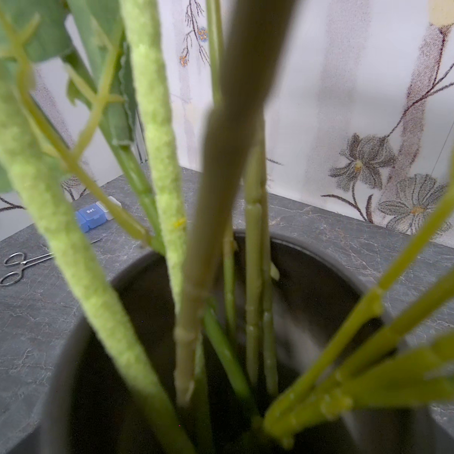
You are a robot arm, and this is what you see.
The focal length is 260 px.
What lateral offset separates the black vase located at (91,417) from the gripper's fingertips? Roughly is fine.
left 4 centimeters
